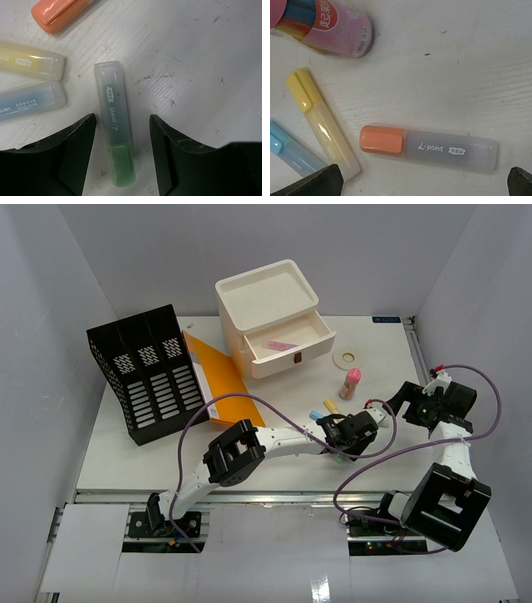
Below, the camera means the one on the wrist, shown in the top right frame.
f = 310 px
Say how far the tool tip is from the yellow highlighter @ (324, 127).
16.8 cm.

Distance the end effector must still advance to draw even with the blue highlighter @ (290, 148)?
10.1 cm.

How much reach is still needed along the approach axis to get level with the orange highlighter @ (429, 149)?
6.4 cm.

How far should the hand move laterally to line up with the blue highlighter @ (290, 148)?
Left by 13.7 cm.

